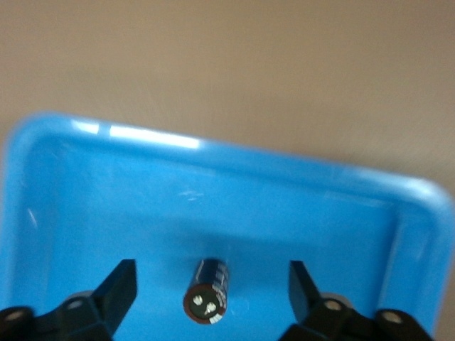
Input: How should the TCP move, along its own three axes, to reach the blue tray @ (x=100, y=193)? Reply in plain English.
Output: Move the gripper 3.8 inches left, 1.6 inches up and 2.7 inches forward.
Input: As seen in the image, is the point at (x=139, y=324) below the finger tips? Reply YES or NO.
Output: YES.
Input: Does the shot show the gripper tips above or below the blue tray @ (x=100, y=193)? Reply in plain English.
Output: In the shot, the gripper tips are below the blue tray @ (x=100, y=193).
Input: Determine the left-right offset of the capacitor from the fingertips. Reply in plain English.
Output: From here, 0.2 inches left.
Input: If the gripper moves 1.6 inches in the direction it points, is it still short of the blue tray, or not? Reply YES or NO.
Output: YES
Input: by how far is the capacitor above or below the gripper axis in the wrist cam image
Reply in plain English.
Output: That's 0.8 inches down, gripper frame.
